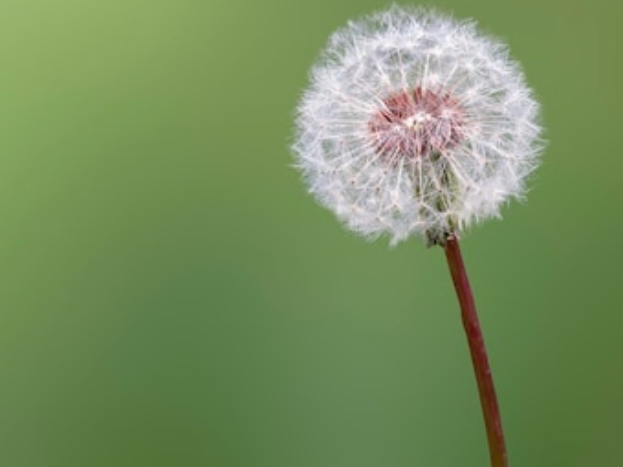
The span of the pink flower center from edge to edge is 0.016 metres.
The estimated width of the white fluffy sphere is 0.041 metres.
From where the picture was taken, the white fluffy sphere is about 0.239 metres away.
